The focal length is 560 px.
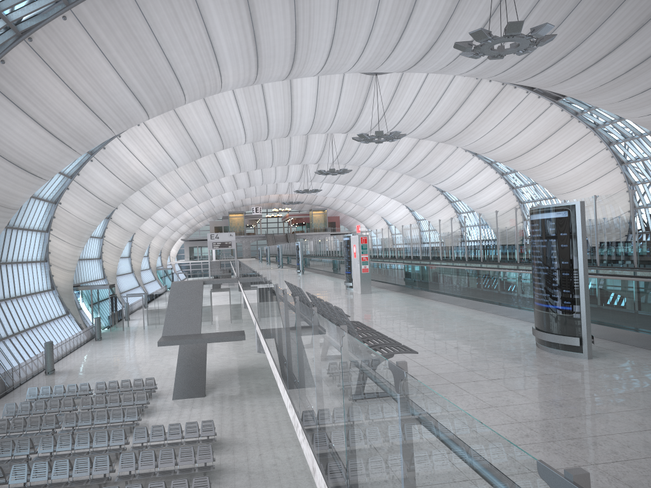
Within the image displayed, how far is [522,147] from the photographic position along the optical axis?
5004cm

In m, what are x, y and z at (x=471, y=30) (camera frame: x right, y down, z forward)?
(7.51, -11.01, 29.02)

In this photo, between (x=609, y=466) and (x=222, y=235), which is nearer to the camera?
(x=609, y=466)

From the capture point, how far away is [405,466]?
6.11ft

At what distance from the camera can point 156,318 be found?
164 feet

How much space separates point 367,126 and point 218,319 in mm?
23033

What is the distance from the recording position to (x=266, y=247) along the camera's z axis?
57.8 meters

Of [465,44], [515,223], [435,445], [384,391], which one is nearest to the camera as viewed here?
[435,445]

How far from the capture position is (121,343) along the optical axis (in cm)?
4237

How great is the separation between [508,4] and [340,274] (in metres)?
15.5

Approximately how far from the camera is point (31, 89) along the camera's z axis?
23677mm

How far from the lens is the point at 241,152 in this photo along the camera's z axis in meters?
61.5

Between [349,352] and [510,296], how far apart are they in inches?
343

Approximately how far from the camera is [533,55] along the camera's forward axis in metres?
31.4

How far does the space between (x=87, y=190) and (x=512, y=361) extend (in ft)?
135

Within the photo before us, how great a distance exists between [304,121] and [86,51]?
81.2 ft

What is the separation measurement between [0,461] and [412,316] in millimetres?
13977

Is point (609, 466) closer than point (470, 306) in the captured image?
Yes

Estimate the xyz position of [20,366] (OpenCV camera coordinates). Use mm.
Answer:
(-16320, 6586, 30182)

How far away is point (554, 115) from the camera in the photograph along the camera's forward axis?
4618 cm

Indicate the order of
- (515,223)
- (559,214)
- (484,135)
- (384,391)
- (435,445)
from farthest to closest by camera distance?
(484,135)
(515,223)
(559,214)
(384,391)
(435,445)

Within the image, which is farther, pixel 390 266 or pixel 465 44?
pixel 465 44

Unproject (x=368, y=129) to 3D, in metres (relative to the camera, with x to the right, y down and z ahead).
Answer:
(3.87, -10.29, 50.86)
